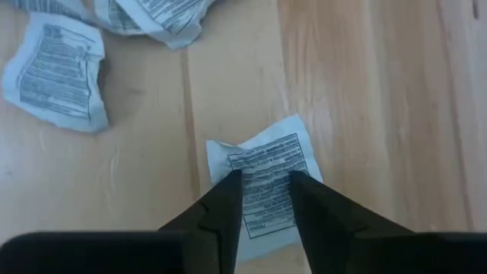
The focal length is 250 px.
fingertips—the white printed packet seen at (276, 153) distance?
Roughly 1.7 centimeters.

